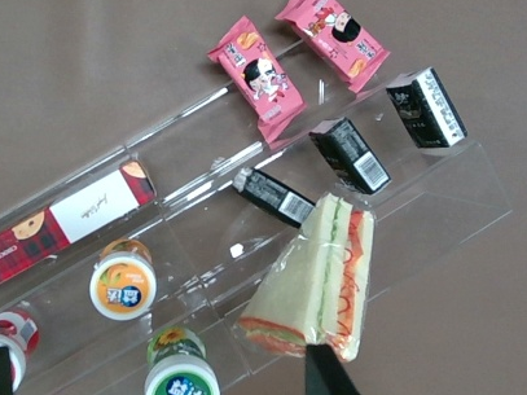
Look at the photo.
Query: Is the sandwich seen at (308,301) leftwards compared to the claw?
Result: Nope
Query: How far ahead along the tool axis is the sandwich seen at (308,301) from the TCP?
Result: 0.193 meters
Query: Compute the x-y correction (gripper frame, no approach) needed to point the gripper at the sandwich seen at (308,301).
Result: 0.090 meters to the right; 0.059 meters down
